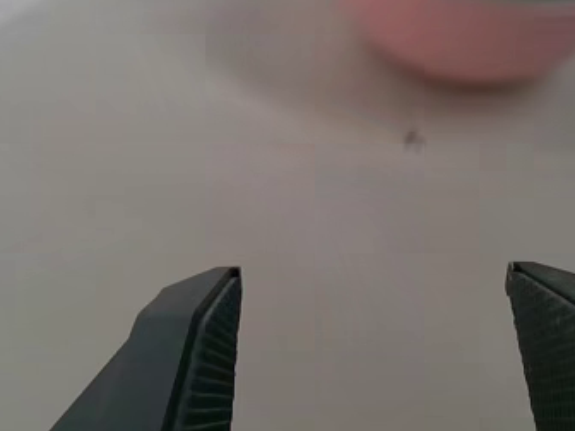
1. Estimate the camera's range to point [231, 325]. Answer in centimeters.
8.9
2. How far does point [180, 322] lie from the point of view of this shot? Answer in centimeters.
7.6
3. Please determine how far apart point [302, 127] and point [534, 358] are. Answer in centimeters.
18.0
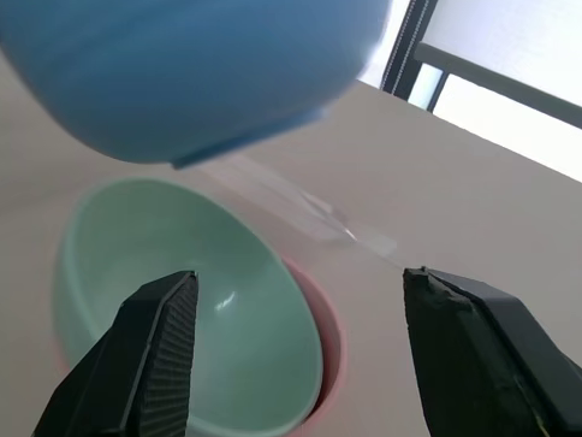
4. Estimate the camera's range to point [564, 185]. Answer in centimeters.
63.3
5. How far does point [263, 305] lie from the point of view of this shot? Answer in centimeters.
25.0
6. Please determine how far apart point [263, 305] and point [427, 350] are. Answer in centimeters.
16.9
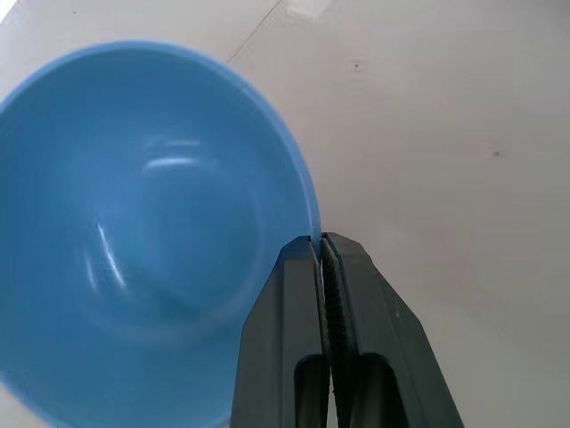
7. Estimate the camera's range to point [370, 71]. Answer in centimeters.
17.3
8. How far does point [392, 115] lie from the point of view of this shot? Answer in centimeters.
16.0
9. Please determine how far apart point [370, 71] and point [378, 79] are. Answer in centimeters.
0.7
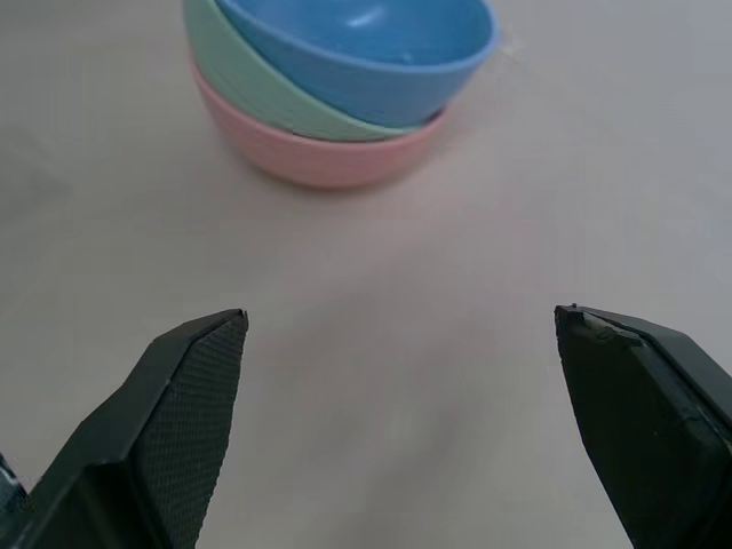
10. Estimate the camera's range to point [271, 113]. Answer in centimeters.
19.7
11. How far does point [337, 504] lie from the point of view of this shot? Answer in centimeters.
15.3
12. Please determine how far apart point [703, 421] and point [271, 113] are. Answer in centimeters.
18.5
